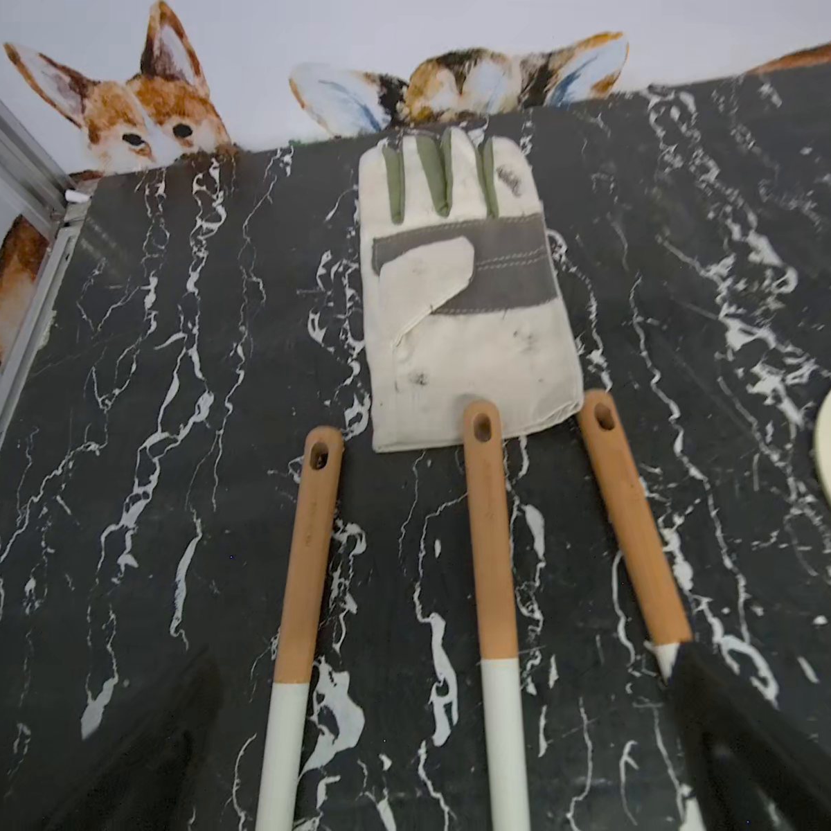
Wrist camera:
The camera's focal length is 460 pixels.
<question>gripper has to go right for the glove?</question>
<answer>yes</answer>
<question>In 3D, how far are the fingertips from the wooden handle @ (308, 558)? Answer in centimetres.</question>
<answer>16.0 cm</answer>
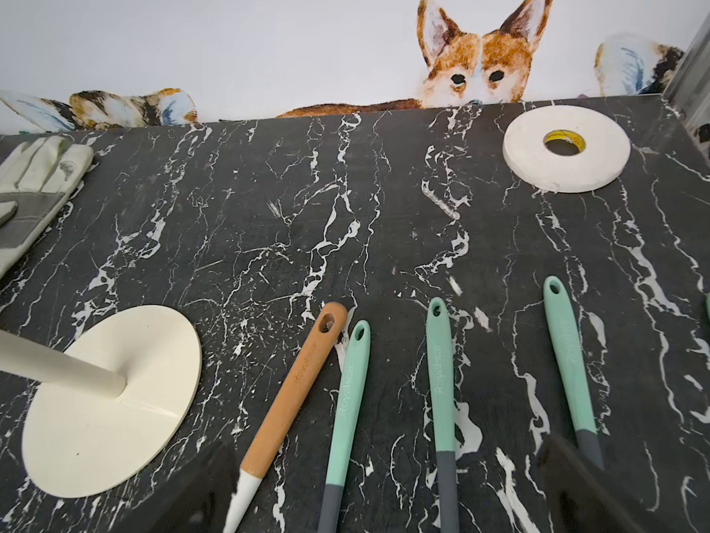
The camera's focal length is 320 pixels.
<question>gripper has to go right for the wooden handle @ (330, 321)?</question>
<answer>no</answer>
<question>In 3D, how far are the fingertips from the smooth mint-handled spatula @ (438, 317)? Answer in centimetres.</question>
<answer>16.1 cm</answer>
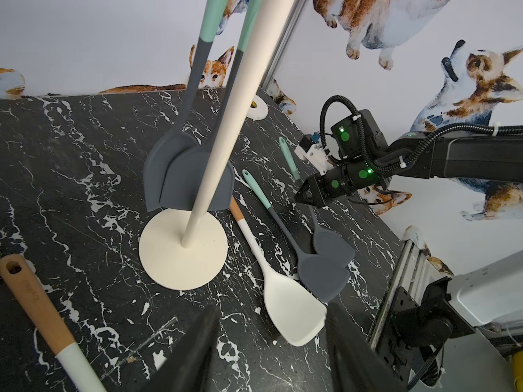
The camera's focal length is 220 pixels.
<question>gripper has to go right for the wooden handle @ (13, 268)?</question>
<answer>no</answer>
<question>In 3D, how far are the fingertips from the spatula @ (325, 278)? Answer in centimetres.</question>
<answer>40.1 cm</answer>
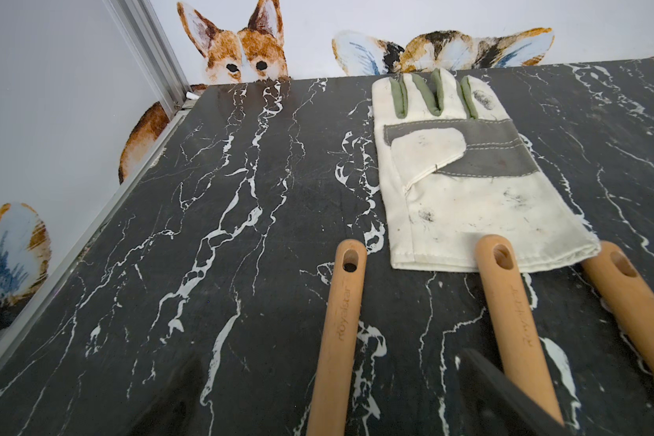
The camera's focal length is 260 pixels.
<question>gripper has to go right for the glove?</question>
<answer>yes</answer>
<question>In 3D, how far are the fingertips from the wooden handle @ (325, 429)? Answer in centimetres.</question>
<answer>5.0 cm</answer>
